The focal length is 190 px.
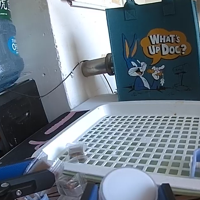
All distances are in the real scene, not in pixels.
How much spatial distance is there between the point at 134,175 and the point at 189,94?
0.43 metres

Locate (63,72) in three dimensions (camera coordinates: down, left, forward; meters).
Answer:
(-0.095, 0.126, 0.645)

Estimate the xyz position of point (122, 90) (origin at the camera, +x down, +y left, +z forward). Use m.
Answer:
(-0.031, -0.069, 0.588)

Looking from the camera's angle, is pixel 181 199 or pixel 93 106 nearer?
pixel 181 199

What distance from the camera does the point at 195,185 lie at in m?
0.15

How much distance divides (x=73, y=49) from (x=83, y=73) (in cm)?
10.2

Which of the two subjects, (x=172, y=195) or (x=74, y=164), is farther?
(x=74, y=164)

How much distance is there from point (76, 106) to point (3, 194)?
576 mm

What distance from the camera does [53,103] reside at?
0.69 meters

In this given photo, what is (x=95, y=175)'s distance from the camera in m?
0.21

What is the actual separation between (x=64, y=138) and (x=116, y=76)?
29.3cm

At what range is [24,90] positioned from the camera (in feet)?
1.97

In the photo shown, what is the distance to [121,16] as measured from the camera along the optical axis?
52.7 centimetres

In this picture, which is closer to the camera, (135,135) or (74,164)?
(74,164)

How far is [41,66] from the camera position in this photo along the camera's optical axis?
26.25 inches

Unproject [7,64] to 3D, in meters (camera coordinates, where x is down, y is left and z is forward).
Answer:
(-0.120, 0.285, 0.537)

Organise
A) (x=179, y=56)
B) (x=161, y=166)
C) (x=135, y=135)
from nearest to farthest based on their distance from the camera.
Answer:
(x=161, y=166), (x=135, y=135), (x=179, y=56)

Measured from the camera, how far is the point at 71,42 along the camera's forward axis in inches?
26.90

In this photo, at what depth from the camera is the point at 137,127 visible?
367mm

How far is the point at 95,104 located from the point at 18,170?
17.85 inches

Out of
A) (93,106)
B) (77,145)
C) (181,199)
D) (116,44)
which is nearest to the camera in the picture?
(181,199)

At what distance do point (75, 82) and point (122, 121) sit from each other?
0.33 meters

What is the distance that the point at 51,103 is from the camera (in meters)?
0.69
